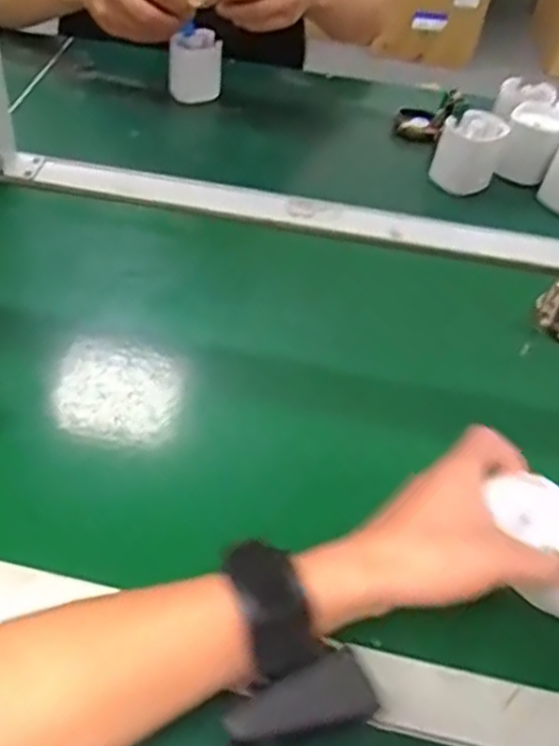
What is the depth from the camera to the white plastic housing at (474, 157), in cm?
75.2
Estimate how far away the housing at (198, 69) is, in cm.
85.1
